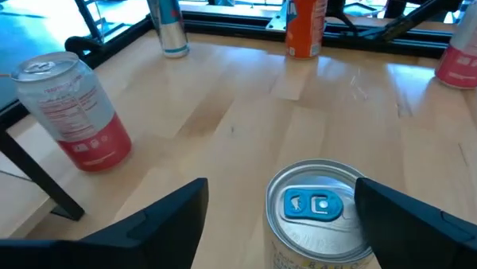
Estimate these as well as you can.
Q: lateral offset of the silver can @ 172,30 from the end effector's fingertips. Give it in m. Left by 0.162 metres
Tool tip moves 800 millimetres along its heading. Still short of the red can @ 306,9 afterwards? Nope
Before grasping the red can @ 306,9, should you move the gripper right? Yep
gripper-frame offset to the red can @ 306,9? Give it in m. Right by 0.067 metres, up by 0.116 metres and forward by 0.353 metres
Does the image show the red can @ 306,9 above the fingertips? Yep
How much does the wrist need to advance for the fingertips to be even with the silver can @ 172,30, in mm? 400 millimetres
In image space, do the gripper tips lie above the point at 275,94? Nope
